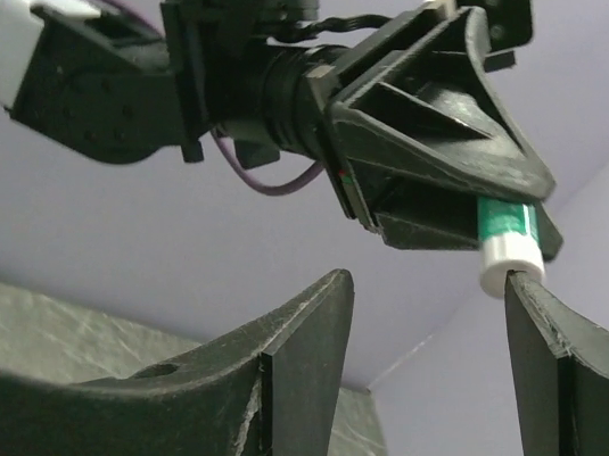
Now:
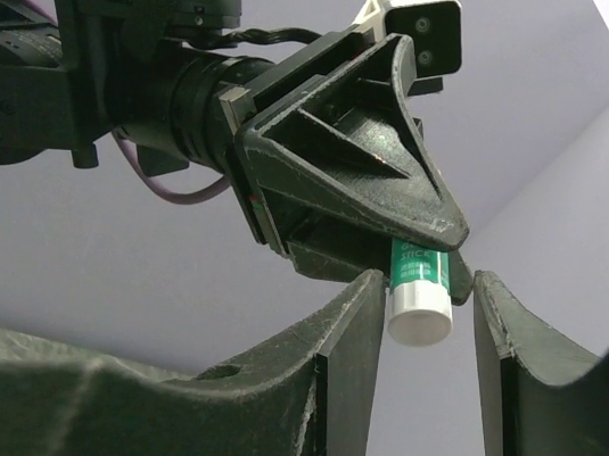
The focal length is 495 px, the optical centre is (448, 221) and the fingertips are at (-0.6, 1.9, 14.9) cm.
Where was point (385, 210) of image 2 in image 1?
[470, 169]
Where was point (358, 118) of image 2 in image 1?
[436, 90]
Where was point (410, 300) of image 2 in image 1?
[500, 252]
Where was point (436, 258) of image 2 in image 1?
[523, 212]
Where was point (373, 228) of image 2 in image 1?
[459, 187]
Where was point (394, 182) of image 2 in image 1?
[476, 143]
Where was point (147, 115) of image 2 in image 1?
[242, 110]
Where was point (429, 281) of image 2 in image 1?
[518, 234]
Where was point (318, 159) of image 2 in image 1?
[401, 127]
